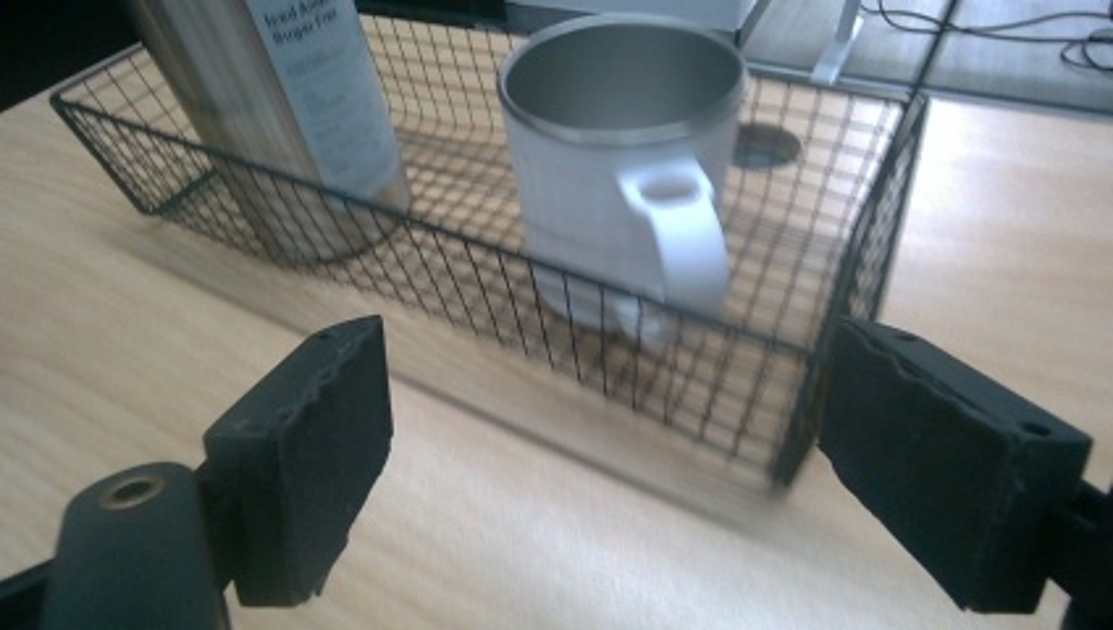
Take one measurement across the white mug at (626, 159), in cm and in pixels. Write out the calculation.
Real span ≈ 7.7 cm
Edges: (509, 149), (726, 169)
Span in pixels = sqrt((726 - 509)^2 + (169 - 149)^2) = 218 px
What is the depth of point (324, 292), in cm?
28.7
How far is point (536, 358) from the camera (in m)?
0.25
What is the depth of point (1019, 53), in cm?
157.0
